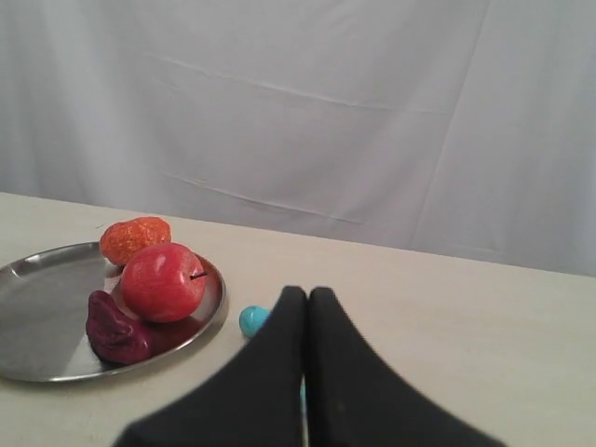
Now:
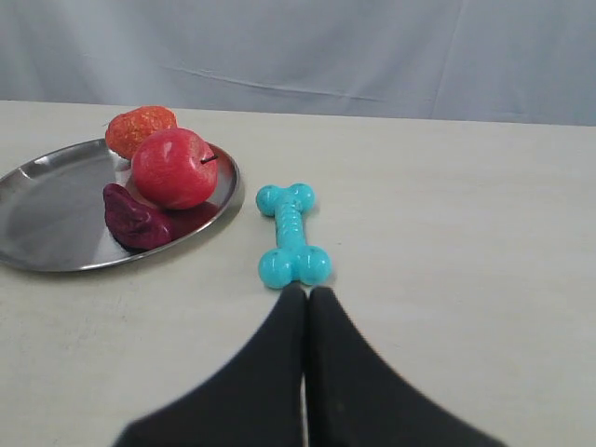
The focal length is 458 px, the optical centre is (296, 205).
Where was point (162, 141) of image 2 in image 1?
[156, 255]
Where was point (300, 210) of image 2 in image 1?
hidden
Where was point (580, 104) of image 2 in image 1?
[550, 247]
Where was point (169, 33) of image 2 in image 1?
[173, 145]
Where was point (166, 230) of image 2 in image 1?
[146, 345]
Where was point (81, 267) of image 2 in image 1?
[52, 379]
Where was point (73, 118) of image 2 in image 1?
[68, 218]
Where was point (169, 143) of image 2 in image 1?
[162, 258]
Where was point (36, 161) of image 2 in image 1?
[28, 259]
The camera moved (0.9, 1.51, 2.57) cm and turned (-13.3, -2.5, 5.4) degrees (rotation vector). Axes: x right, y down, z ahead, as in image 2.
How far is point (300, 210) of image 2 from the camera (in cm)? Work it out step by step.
In image 1: hidden, so can't triangulate
Depth by eye ≈ 45.7 cm
